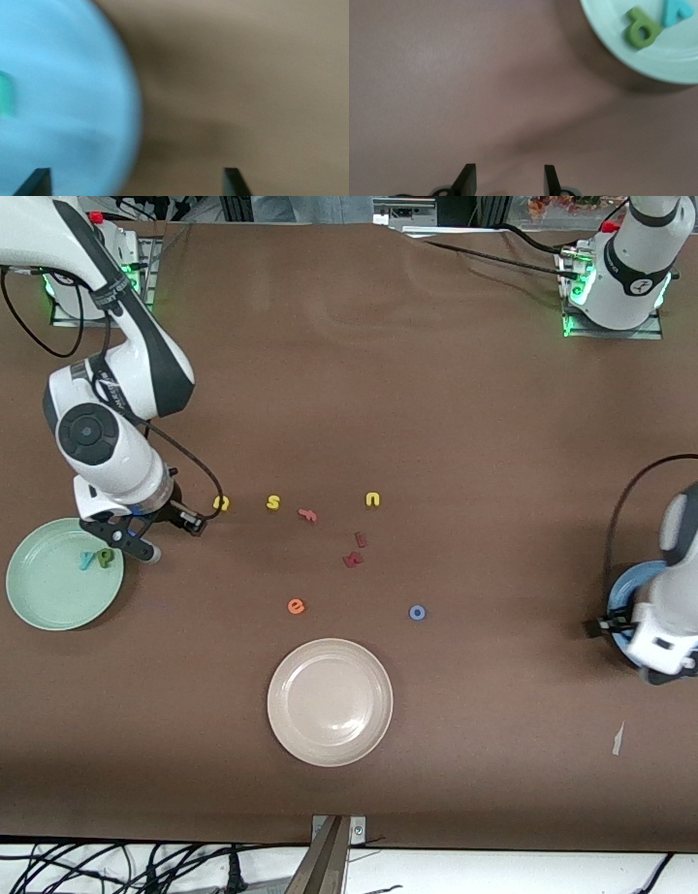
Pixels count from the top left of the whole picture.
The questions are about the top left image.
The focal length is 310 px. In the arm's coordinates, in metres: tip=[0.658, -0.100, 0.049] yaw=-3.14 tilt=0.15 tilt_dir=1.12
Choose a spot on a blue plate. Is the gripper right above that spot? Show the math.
Blue plate: pixel (45, 25)
Where the gripper would land: (148, 129)
Error right in the picture: about -0.066 m
Error up in the picture: about 0.076 m
Picture right, in the arm's axes = (cos(yaw), sin(yaw)) = (cos(-3.14), sin(-3.14)) = (-1.000, -0.002)
Picture up, in the arm's axes = (-sin(yaw), cos(yaw)) = (0.002, -1.000)
Move = error right * picture right + error up * picture up = -0.066 * (-1.000, -0.002) + 0.076 * (0.002, -1.000) = (0.066, -0.076) m
Target = tip + move = (0.658, -0.100) + (0.066, -0.076) = (0.724, -0.176) m
Distance to move = sqrt(0.066^2 + (-0.076)^2) = 0.101 m
Lined up (within 0.02 m)? 0.101 >= 0.02, so no
